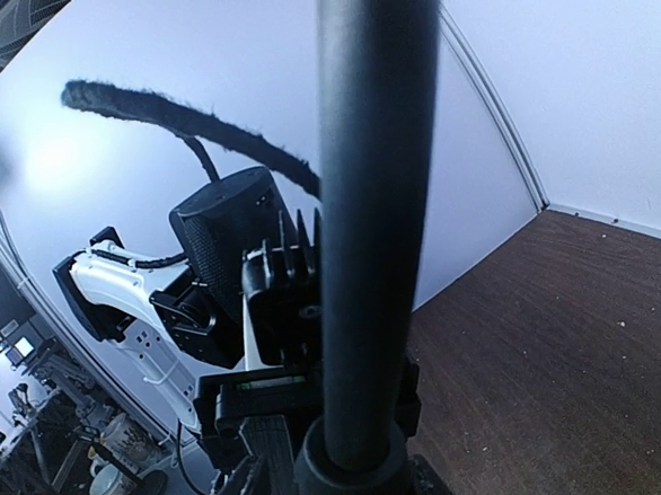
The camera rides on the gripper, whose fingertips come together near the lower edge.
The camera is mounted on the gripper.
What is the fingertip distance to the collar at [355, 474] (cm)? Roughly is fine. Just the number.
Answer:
3
